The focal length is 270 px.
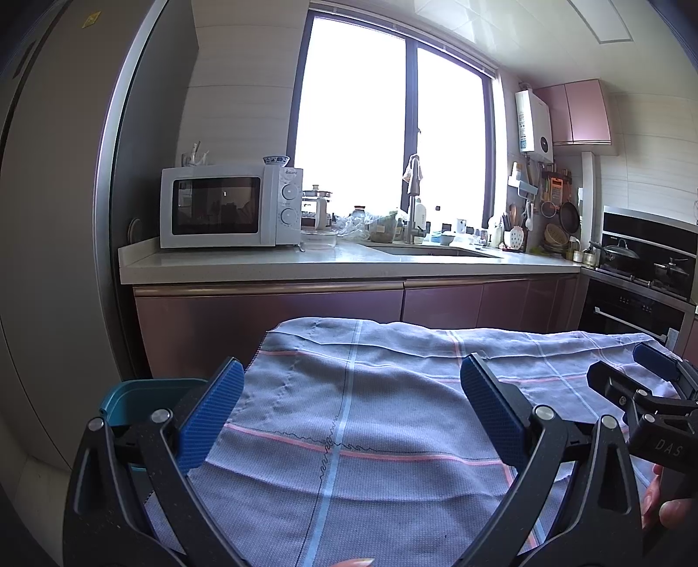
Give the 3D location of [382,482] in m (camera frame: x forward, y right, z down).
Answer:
(0.168, 0.023, 0.160)

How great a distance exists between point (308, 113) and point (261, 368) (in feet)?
4.139

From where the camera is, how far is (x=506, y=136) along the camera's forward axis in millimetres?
1446

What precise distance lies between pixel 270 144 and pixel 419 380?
3.552ft

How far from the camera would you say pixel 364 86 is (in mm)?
1188

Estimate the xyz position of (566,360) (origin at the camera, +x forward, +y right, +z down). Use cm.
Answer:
(34.3, 37.4, 14.0)

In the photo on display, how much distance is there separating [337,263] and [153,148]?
0.699 m

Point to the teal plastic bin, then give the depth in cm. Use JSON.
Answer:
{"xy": [144, 395], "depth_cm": 29.1}

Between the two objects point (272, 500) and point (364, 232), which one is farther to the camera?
point (364, 232)

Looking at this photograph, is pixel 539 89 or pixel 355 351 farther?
pixel 539 89

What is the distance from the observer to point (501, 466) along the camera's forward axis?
171 mm

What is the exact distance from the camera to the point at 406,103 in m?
1.283

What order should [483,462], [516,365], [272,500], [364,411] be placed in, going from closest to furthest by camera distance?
[272,500]
[483,462]
[364,411]
[516,365]

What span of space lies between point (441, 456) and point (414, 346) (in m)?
0.214

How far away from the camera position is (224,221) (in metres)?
0.691

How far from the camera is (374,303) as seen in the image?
694mm

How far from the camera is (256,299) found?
577 mm

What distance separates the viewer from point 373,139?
1281 mm
